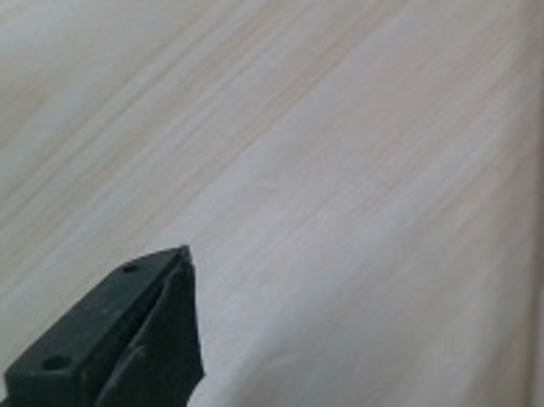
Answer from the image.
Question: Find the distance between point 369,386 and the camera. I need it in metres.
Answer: 0.132

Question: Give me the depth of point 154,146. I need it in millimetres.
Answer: 156

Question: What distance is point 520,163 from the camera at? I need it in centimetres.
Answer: 15.3

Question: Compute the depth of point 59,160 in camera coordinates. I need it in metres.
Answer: 0.155

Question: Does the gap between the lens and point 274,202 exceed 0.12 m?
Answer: yes

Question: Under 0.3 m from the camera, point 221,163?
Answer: yes

